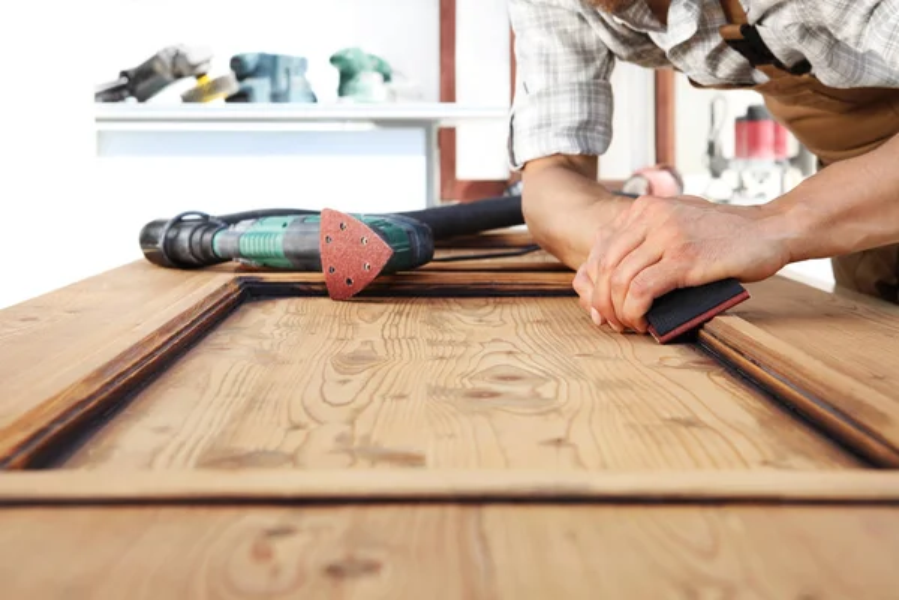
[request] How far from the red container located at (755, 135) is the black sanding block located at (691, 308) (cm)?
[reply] 280.7 centimeters.
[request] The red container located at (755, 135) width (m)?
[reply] 0.143 meters.
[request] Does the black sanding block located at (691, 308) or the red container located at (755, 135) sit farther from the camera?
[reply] The red container.
